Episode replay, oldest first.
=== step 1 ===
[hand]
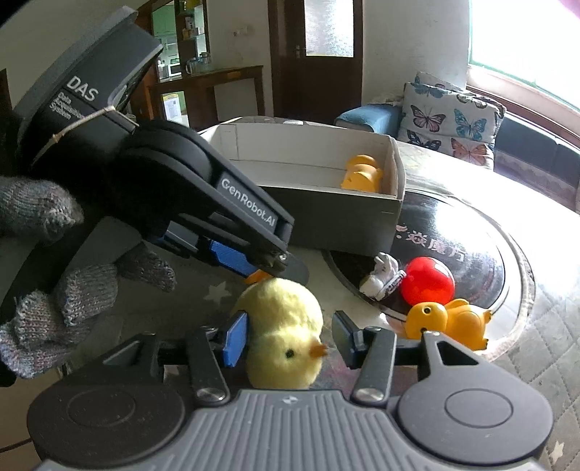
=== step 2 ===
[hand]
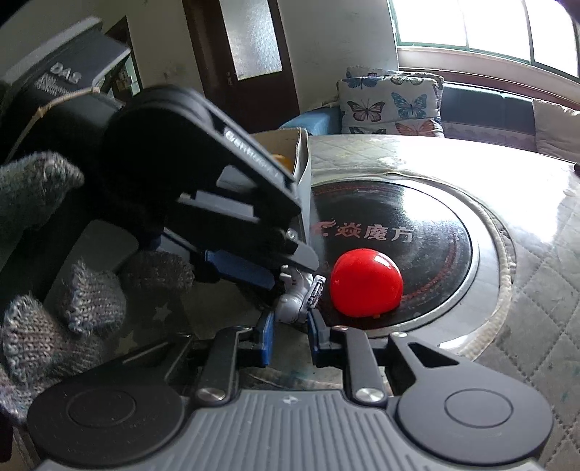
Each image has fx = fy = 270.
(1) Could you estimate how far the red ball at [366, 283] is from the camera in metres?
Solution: 0.171 metres
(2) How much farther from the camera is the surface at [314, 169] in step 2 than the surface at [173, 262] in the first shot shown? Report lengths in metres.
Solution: 0.124 metres
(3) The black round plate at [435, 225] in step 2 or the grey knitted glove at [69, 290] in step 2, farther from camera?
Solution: the black round plate
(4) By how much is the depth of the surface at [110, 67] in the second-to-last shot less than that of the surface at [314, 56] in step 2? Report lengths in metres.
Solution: 1.490 metres
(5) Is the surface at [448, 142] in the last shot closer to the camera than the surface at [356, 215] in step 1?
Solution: no
